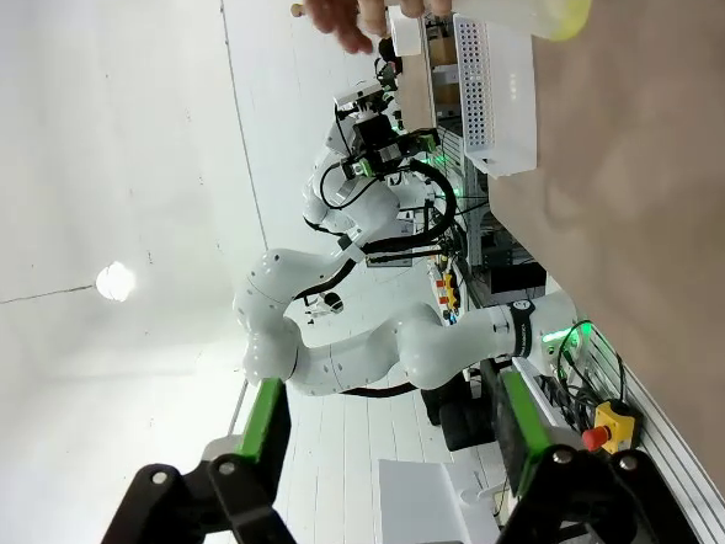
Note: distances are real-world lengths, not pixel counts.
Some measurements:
<question>Report the point-to-point distance between the spot at (32, 430) and the spot at (128, 469). Reply in plain English.</question>
<answer>Best guess: 3.7ft.</answer>
<question>Say how far the spot at (708, 368) is from the spot at (400, 49). Reply in plain English.</question>
<answer>Estimated: 5.3ft.</answer>
<question>Need depth of the spot at (708, 368) from the camera. Reply in plain English.</question>
<answer>Around 1.0ft.</answer>
<question>Which object lies further away from the lens, the spot at (607, 239) or the spot at (644, 28)? Reply in plain English.</question>
<answer>I think the spot at (607, 239).</answer>
<question>How far back from the lens is the spot at (32, 430)? Reply in plain English.</question>
<answer>It's about 8.8ft away.</answer>
<question>I need to know which is nearer the camera, the spot at (128, 469) or the spot at (198, 321). Reply in plain English.</question>
<answer>Pretty sure it's the spot at (128, 469).</answer>
